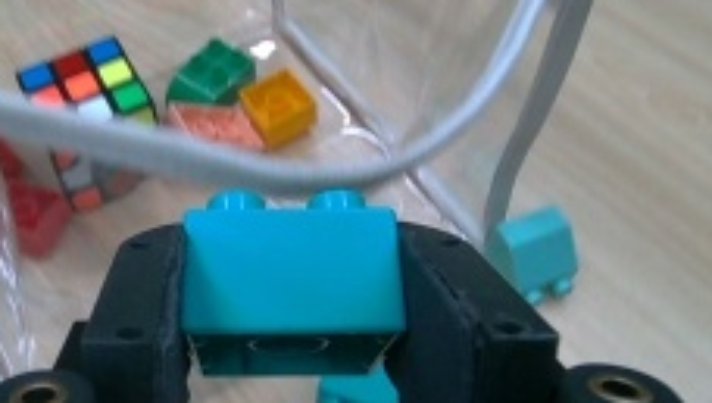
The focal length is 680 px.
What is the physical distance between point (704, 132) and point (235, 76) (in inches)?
10.14

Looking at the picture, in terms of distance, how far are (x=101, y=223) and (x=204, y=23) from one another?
159 mm

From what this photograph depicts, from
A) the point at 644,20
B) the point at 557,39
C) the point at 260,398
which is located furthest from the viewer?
the point at 644,20

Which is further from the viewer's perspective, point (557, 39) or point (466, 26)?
point (466, 26)

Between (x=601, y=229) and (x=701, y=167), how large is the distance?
0.234 feet

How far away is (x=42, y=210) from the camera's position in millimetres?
314

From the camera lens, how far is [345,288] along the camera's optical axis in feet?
0.313

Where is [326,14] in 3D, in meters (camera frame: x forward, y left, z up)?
(0.445, 0.021, 0.120)

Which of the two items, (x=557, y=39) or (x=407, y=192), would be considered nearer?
(x=557, y=39)

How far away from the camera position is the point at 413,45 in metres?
0.433

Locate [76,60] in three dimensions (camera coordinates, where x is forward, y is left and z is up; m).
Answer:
(0.329, 0.141, 0.072)

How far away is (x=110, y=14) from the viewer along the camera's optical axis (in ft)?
1.420

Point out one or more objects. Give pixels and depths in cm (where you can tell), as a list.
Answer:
- colour cube (82,82): 32.1 cm
- teal brick (291,270)

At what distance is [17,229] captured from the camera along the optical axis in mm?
311

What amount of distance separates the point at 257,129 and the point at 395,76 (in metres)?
0.097

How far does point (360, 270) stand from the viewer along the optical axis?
0.098m

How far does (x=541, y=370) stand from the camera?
75mm

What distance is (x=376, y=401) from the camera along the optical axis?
273 mm
